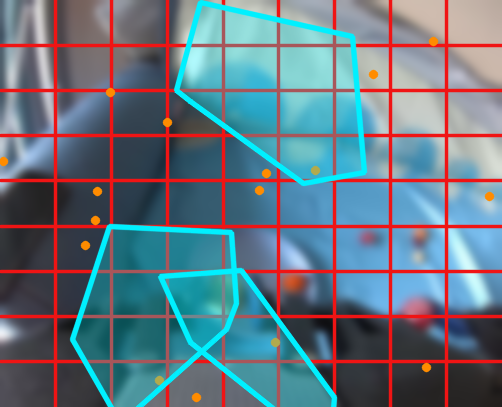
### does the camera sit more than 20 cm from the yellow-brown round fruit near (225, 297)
No

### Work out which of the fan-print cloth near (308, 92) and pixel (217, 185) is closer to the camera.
Pixel (217, 185)

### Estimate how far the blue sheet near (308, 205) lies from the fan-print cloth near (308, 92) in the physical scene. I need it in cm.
Approx. 31.8 cm

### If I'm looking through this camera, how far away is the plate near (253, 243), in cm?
Approx. 45.6 cm

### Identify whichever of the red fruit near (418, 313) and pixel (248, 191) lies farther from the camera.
Pixel (248, 191)

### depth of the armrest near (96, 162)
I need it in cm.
Approx. 32.4 cm

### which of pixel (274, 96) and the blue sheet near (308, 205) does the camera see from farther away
Pixel (274, 96)

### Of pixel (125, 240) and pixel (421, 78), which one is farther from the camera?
Pixel (421, 78)

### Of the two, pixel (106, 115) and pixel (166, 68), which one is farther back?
Pixel (166, 68)

